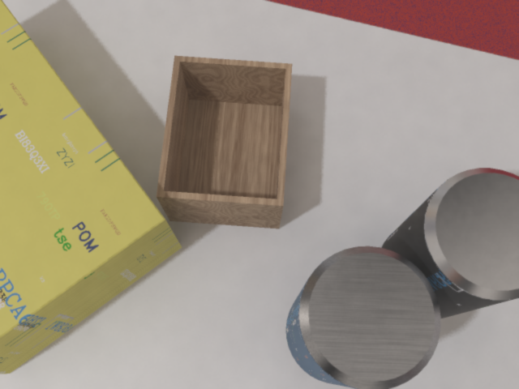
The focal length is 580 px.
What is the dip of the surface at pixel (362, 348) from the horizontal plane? approx. 0 degrees
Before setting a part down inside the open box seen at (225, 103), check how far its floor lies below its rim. approx. 2.2 in
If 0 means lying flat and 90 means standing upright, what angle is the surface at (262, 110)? approx. 0 degrees
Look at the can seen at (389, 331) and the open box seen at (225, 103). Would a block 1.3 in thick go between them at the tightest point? yep
